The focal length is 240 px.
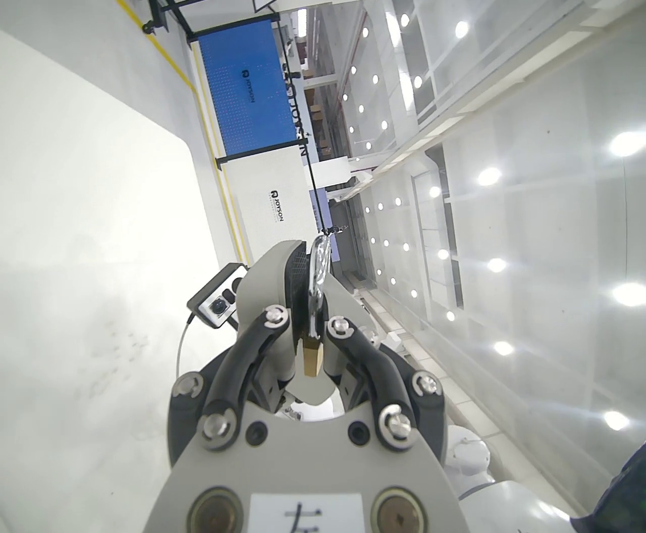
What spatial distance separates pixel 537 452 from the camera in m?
4.49

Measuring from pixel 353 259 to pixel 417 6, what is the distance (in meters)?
6.81

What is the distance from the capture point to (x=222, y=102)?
2993 mm

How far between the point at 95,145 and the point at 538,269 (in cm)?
581.0

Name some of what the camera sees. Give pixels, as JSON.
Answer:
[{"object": "shackle", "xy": [319, 252]}]

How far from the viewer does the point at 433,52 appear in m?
4.75

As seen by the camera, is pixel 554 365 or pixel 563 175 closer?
pixel 563 175

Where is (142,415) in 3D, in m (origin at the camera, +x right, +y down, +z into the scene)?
(-0.221, 0.190, 0.294)

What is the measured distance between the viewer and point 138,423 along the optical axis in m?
0.28

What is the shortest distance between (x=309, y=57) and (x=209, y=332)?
9285mm

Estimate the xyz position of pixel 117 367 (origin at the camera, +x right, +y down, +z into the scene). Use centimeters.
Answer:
(-23.2, 11.9, 27.2)

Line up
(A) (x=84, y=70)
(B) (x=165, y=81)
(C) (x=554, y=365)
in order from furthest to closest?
1. (C) (x=554, y=365)
2. (B) (x=165, y=81)
3. (A) (x=84, y=70)

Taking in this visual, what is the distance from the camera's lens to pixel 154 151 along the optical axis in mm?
433

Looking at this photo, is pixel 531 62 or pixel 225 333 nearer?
pixel 225 333

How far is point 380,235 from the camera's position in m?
8.55

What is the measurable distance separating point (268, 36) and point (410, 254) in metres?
6.30

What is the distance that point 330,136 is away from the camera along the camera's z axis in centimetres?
799.1

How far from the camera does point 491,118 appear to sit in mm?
4476
